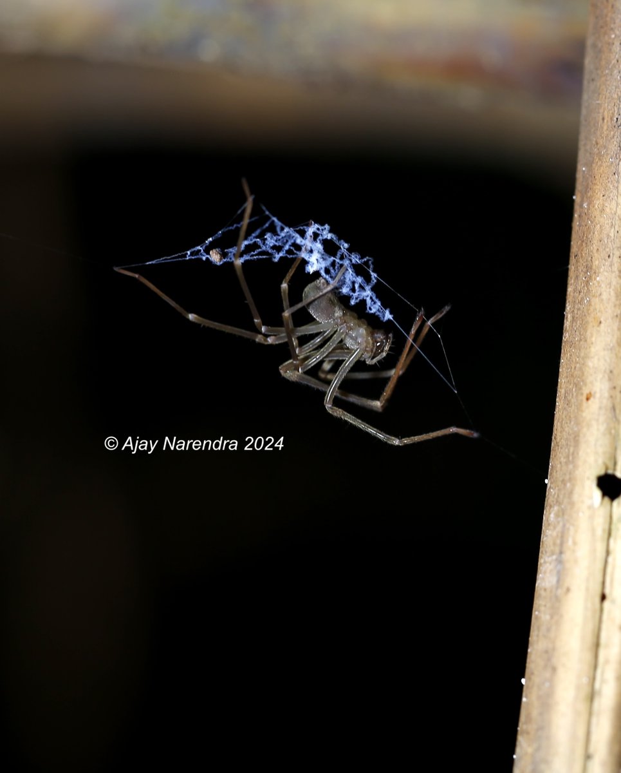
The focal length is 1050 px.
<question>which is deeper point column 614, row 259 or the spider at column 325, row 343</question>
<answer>The spider at column 325, row 343</answer>
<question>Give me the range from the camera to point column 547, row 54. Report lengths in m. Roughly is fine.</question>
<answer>0.07 m</answer>
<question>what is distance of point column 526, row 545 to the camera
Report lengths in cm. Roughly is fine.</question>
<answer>8 cm</answer>
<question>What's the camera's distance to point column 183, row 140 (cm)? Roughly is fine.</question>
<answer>8 cm</answer>
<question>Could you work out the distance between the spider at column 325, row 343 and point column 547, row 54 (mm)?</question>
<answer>26 mm</answer>
